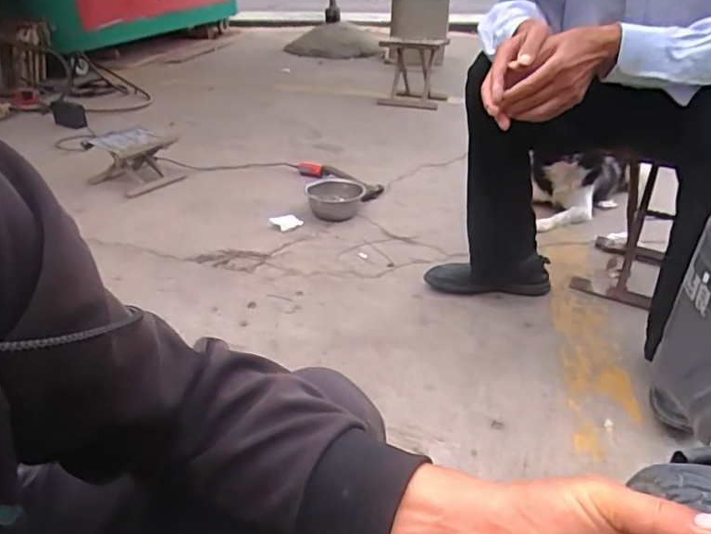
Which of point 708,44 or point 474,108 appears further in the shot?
point 474,108

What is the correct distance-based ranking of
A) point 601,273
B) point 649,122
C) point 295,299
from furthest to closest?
1. point 601,273
2. point 295,299
3. point 649,122

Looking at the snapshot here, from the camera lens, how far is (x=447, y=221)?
1.617 meters

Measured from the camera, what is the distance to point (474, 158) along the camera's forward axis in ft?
3.946

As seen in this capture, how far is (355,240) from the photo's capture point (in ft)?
5.050

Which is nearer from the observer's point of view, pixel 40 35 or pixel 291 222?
pixel 291 222

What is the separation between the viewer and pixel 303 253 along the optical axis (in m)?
1.462

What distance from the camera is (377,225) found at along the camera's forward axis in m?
1.620

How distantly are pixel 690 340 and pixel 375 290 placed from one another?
3.064 ft

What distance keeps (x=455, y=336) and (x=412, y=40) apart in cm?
170.4

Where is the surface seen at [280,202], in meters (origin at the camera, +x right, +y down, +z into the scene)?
(-0.223, -0.193, 1.679)

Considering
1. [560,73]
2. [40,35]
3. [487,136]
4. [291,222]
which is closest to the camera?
[560,73]

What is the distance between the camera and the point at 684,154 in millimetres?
1104

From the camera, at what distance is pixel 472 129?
3.733ft

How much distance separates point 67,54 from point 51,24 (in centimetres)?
12.8

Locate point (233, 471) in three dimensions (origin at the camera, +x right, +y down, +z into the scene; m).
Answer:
(-0.079, 0.133, 0.364)

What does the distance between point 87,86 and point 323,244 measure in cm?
163.9

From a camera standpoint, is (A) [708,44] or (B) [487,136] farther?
(B) [487,136]

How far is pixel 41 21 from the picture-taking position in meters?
2.380

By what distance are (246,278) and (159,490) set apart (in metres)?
0.950

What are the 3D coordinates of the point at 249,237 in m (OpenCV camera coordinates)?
(-0.287, -0.079, 1.515)

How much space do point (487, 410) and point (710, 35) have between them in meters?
0.672

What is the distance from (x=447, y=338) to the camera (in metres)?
1.189
